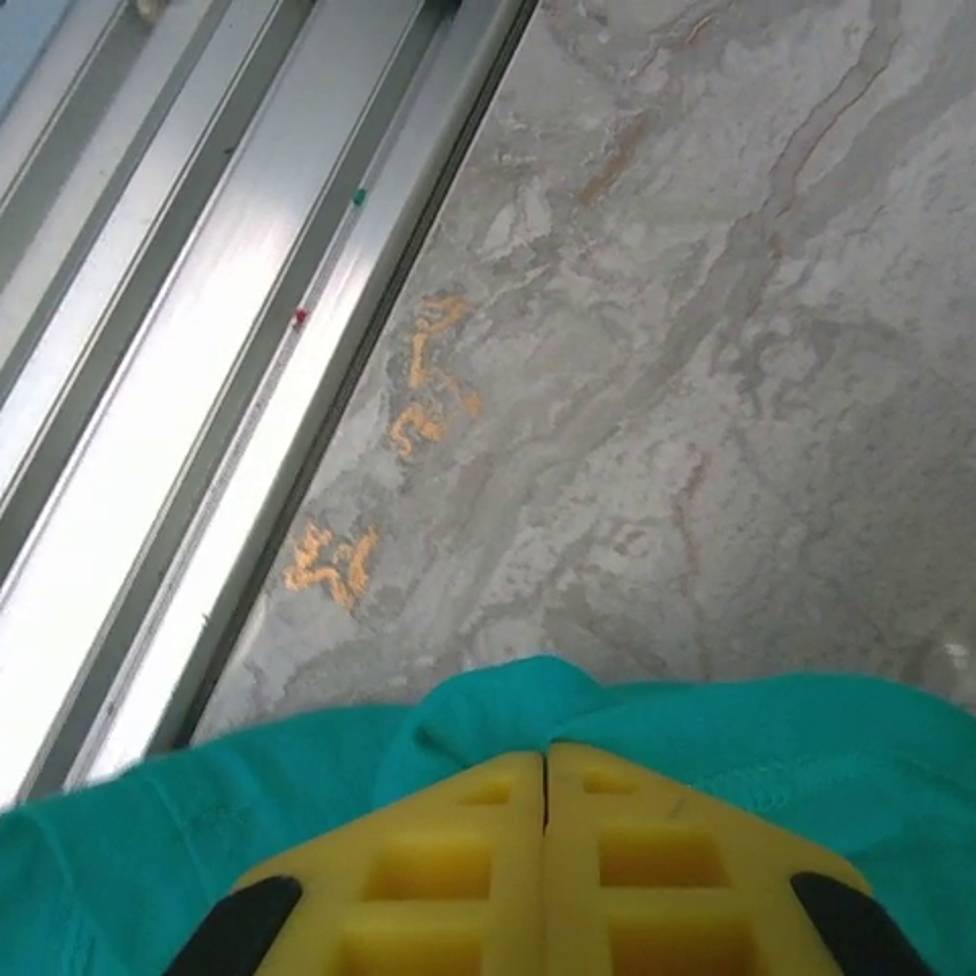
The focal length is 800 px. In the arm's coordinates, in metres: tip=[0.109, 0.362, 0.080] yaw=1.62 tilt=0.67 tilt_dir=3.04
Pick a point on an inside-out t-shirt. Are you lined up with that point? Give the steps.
Inside-out t-shirt: pixel (836, 763)
Spot straight below the gripper: (501, 740)
Offset right in the picture ≈ 0.059 m
Offset up in the picture ≈ -0.005 m
Picture right, in the arm's axes = (cos(yaw), sin(yaw)) = (cos(1.62), sin(1.62)) = (-0.049, 0.999)
Picture up, in the arm's axes = (-sin(yaw), cos(yaw)) = (-0.999, -0.049)
Move = offset right × picture right + offset up × picture up = 0.059 × (-0.049, 0.999) + (-0.005) × (-0.999, -0.049) = (0.002, 0.059) m
Target = tip + move = (0.109, 0.362) + (0.002, 0.059) = (0.111, 0.421) m
Distance to move = √(0.002² + 0.059²) = 0.059 m
Lined up (within 0.02 m)? 0.059 ≥ 0.02, so no
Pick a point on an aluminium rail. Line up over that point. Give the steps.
Aluminium rail: pixel (186, 407)
Spot straight below the gripper: (501, 740)
Offset right in the picture ≈ -0.065 m
Offset up in the picture ≈ 0.067 m
Picture right, in the arm's axes = (cos(yaw), sin(yaw)) = (cos(1.62), sin(1.62)) = (-0.049, 0.999)
Picture up, in the arm's axes = (-sin(yaw), cos(yaw)) = (-0.999, -0.049)
Move = offset right × picture right + offset up × picture up = -0.065 × (-0.049, 0.999) + 0.067 × (-0.999, -0.049) = (-0.064, -0.068) m
Target = tip + move = (0.109, 0.362) + (-0.064, -0.068) = (0.045, 0.294) m
Distance to move = √((-0.064)² + (-0.068)²) = 0.093 m
Lined up before moving (within 0.02 m)? 0.093 ≥ 0.02, so no
